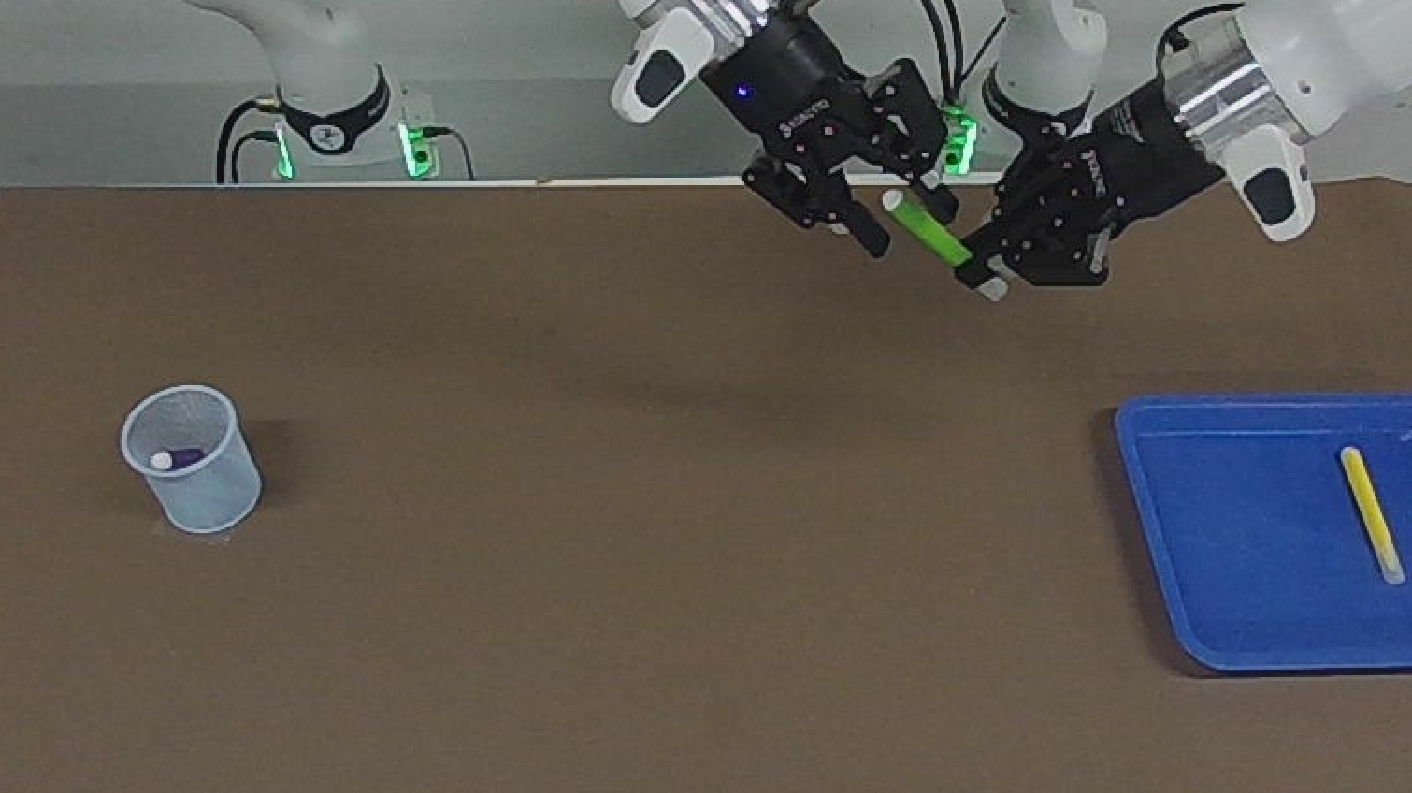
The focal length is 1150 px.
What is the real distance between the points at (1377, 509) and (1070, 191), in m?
0.512
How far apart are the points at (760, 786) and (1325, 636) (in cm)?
48.5
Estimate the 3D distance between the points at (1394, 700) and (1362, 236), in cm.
53.4
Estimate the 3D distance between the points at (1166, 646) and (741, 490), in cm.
37.3
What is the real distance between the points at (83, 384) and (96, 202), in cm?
24.3
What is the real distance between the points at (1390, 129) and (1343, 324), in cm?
119.3
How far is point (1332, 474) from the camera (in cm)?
103.6
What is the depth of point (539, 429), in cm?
105.4
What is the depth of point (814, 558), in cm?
98.8
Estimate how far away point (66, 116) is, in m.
1.914
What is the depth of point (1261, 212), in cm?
66.3
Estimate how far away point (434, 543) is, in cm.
98.8
